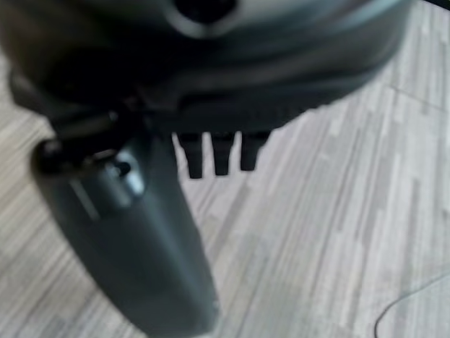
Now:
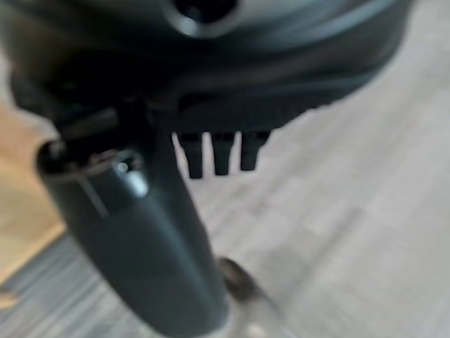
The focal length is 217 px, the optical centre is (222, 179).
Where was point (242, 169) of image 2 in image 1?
on the gripper
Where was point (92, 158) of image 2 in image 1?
on the gripper
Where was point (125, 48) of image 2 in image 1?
on the gripper
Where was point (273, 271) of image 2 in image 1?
hidden
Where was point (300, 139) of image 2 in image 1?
hidden
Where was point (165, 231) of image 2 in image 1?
on the gripper
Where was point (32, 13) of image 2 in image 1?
on the gripper
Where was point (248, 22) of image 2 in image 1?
on the gripper
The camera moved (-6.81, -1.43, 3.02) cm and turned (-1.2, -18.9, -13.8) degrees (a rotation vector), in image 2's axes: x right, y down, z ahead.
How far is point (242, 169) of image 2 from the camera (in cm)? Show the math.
Same point in image 1: it moves with the camera, so can't triangulate
Depth by eye ~ 12.4 cm
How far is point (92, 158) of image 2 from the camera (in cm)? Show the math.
Same point in image 1: it moves with the camera, so can't triangulate
Depth by eye ~ 5.8 cm
